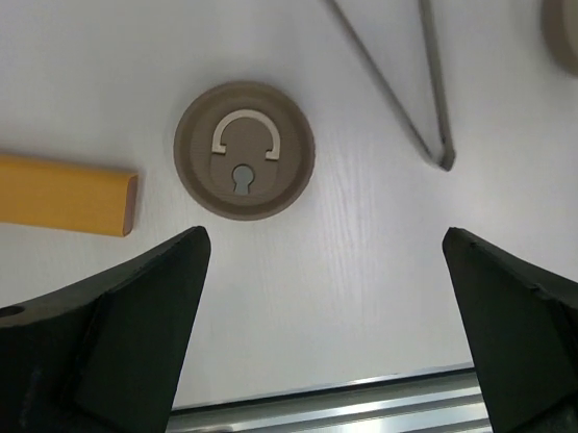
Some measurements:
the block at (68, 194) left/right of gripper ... Left
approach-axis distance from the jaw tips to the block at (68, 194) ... 113 millimetres
